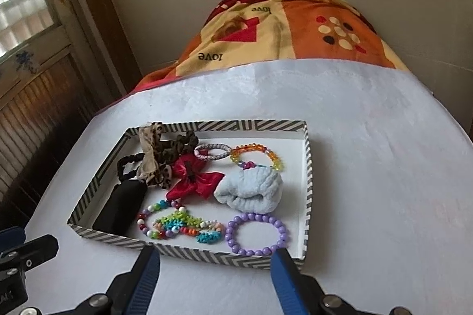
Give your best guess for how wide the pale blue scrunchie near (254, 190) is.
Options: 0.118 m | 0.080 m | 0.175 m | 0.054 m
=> 0.054 m
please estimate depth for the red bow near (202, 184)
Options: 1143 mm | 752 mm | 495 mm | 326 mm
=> 326 mm
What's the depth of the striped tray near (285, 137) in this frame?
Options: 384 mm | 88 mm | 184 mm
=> 384 mm
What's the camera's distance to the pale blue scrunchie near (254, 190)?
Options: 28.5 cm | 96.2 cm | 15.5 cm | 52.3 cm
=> 28.5 cm
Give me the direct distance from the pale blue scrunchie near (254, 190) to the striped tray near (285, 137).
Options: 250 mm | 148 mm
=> 148 mm
